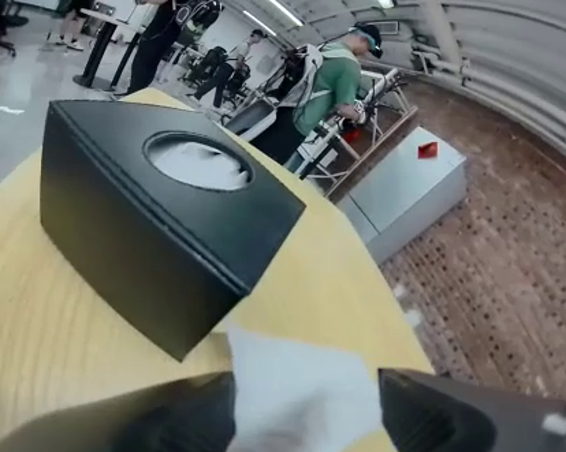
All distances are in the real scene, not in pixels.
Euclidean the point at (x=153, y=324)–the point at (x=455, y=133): 2.72 m
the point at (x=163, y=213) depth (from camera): 0.07 m
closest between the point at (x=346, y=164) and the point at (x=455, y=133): the point at (x=455, y=133)
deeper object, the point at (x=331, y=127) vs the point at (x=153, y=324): the point at (x=331, y=127)
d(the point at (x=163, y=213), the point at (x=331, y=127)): 2.52 m
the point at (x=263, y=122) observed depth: 1.26 m
